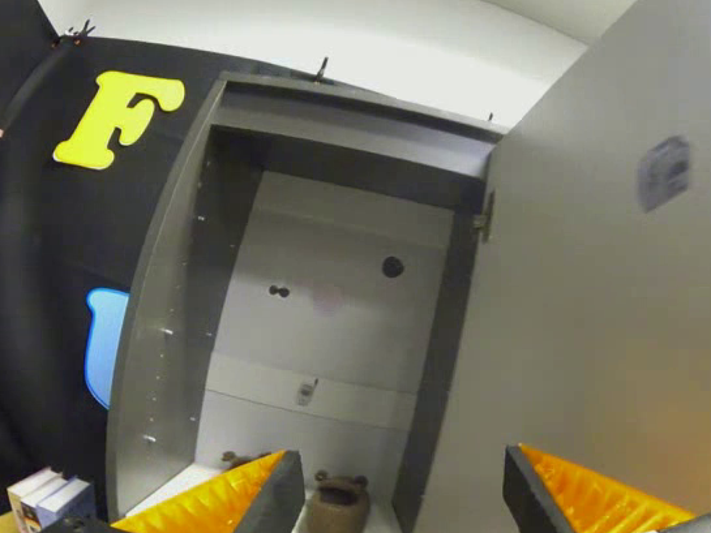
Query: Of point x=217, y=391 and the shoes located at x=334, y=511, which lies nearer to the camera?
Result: The shoes located at x=334, y=511
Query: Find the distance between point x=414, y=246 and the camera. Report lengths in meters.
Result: 0.734 meters
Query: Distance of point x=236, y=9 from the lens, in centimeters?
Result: 106.7 centimeters
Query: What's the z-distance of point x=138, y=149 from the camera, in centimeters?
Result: 89.1 centimeters
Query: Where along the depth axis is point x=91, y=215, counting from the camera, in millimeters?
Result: 841 millimeters
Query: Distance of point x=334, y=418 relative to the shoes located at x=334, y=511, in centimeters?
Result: 21.9 centimeters
